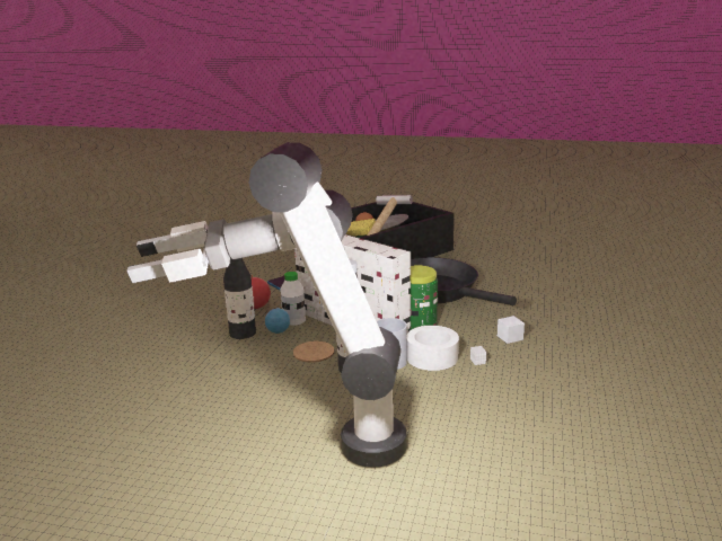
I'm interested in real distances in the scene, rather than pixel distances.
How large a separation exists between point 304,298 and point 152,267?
1.885 feet

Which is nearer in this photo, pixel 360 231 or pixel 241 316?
pixel 241 316

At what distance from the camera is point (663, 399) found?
117.6 cm

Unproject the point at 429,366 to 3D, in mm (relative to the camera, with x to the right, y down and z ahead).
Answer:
(138, 195, 1300)

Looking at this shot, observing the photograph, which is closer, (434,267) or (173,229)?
(173,229)

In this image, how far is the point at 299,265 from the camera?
152.4 centimetres

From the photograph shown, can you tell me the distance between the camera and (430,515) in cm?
92.1

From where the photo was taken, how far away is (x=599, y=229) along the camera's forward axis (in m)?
2.13

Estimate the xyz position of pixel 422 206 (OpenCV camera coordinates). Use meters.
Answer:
(0.192, -0.200, 2.012)

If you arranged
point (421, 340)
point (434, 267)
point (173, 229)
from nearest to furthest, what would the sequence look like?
1. point (173, 229)
2. point (421, 340)
3. point (434, 267)

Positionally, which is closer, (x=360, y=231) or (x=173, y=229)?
(x=173, y=229)

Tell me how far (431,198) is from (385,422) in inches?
64.10

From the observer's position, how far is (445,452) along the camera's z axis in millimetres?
1054

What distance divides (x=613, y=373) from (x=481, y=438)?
1.182 ft

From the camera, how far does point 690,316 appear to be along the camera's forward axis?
4.920ft

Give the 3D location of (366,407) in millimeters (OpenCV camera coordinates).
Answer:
(8, 214, 1009)

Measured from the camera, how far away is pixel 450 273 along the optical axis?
69.38 inches

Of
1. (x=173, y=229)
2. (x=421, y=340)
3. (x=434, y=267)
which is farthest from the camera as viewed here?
(x=434, y=267)

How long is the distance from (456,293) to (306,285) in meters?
0.37

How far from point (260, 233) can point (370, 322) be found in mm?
215

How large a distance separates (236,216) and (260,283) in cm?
84.9

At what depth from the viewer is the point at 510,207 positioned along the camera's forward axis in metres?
2.40

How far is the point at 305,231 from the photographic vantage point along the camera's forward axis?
91.7cm
